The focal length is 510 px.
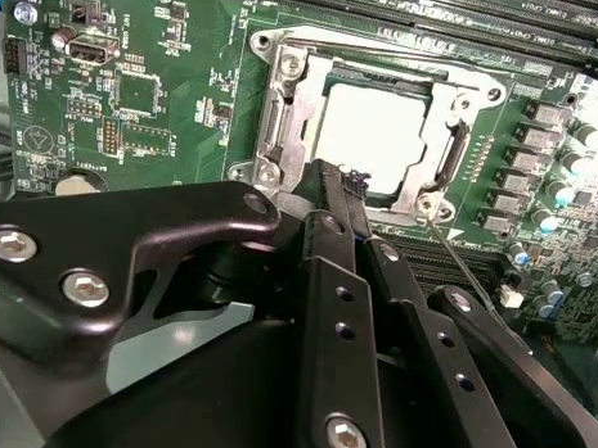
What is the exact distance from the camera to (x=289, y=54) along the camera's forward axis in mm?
187

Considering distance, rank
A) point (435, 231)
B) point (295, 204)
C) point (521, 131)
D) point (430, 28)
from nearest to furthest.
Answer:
point (295, 204)
point (430, 28)
point (521, 131)
point (435, 231)

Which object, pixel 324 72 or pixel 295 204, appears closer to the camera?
pixel 295 204

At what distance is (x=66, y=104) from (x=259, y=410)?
0.175 m

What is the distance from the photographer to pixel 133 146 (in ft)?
0.697

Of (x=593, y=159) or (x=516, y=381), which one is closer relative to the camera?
(x=516, y=381)

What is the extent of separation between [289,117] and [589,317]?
19.1cm

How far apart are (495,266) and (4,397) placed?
0.220 meters

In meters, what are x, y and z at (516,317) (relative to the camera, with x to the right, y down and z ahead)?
(0.113, 0.049, 0.264)

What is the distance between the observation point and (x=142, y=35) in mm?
189

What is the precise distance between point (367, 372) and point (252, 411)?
1.8 cm

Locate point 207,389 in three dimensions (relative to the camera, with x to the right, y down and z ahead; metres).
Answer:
(-0.013, 0.023, 0.071)

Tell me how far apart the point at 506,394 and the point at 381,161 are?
12.4 centimetres

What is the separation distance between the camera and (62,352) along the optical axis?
0.067 meters

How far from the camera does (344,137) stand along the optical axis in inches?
8.01

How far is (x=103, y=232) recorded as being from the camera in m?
0.082

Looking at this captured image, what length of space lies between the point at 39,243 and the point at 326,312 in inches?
1.81

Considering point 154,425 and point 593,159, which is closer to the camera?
point 154,425

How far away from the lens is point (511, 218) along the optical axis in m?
0.232

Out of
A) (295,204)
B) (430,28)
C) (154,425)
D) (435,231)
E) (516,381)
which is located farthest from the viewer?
(435,231)

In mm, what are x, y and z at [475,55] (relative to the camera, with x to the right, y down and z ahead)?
(67, -64, 194)

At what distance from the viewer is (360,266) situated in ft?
0.404

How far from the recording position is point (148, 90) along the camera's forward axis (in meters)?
0.200
